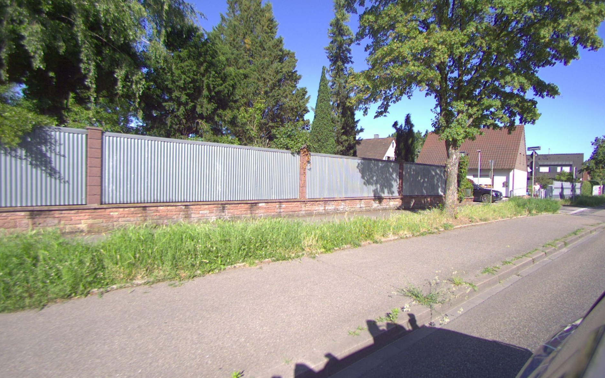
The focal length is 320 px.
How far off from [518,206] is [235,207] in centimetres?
1390

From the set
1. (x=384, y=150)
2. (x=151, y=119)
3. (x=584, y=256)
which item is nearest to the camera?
(x=584, y=256)

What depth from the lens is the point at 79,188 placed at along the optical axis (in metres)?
6.79

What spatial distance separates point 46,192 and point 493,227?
39.1 feet

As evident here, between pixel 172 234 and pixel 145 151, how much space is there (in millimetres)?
3578

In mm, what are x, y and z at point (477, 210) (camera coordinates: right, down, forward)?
(6677, 792, 12261)

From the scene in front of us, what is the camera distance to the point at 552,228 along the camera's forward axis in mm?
10392

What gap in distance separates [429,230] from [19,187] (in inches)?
371

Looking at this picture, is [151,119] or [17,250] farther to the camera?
[151,119]

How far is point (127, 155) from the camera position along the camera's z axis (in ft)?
24.1

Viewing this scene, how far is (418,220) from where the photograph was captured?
9.14m

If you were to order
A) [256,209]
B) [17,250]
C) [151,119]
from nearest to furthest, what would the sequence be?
1. [17,250]
2. [256,209]
3. [151,119]

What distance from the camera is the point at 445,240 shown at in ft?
24.8

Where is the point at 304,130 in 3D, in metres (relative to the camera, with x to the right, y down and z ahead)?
(0.08, -2.02, 11.35)

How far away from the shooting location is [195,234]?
5.20 m

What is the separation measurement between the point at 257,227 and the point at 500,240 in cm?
601

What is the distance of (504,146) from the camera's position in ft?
114

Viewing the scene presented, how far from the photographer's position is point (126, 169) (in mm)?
7355

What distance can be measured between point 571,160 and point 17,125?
8241cm

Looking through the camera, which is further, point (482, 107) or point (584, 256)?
point (482, 107)

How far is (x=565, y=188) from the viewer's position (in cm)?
3666

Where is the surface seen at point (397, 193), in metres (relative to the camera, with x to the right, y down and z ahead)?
(4.40, 0.21, 14.94)
